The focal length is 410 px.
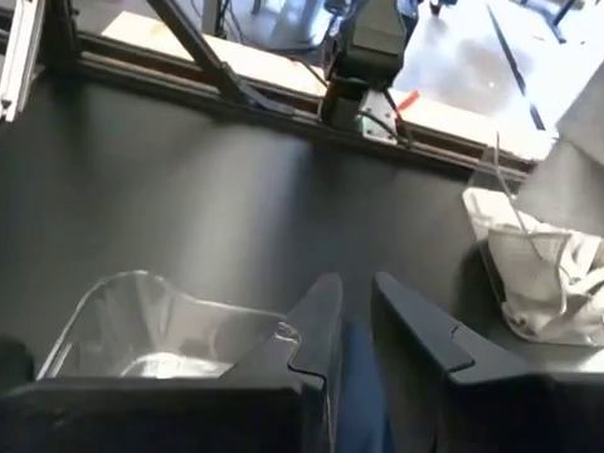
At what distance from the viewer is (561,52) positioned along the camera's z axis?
343.6 centimetres

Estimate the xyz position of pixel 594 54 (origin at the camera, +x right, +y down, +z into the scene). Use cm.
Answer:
(269.6, -158.4, 357.3)

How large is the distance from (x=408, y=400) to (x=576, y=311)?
411 millimetres

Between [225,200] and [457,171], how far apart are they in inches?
13.32

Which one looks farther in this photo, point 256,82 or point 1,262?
point 256,82

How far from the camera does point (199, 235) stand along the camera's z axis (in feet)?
1.364

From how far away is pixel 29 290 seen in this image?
1.130 ft

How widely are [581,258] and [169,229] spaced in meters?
0.415

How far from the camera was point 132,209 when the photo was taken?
1.371 feet

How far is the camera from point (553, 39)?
3.565m

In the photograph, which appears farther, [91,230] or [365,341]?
[91,230]

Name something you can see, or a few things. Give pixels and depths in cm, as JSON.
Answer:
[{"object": "white towel", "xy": [554, 283], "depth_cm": 38.3}]

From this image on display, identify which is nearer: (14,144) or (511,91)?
(14,144)

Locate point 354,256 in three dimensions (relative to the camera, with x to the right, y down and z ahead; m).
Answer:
(0.057, 0.032, 0.447)

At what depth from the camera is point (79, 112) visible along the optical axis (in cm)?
48.7

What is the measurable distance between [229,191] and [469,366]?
1.381 feet

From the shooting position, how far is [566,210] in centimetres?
26.0

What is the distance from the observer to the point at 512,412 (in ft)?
0.144
